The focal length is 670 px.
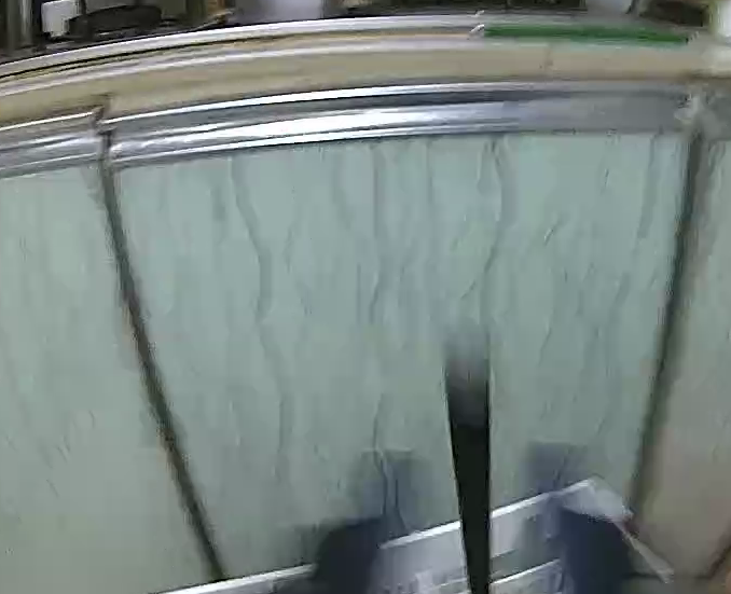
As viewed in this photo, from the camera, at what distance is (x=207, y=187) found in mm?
471

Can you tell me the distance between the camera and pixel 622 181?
480 millimetres

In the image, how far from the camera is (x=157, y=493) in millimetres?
599

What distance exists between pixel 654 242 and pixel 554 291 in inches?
3.68

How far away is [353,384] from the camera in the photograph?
554 millimetres

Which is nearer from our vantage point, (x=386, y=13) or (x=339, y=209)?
(x=339, y=209)

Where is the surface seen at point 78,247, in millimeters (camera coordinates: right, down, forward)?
(-225, -39, 483)

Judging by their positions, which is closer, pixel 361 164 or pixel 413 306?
pixel 361 164

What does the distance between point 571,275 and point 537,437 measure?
166 millimetres

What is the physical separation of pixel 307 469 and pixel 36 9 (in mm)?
623

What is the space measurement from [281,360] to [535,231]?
0.23m

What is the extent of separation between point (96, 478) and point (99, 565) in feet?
0.44

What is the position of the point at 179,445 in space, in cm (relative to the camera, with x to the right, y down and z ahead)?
(-17.1, 13.2, 57.4)

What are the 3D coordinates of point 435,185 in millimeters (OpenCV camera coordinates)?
(50, -81, 478)

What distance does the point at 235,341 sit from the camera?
528 mm

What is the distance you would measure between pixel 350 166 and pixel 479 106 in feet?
0.33

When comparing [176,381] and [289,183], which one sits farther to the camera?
[176,381]

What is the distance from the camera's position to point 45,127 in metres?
0.44

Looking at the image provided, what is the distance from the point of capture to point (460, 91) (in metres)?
0.45

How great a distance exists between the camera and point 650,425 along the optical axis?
0.58 meters

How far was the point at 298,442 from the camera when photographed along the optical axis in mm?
578
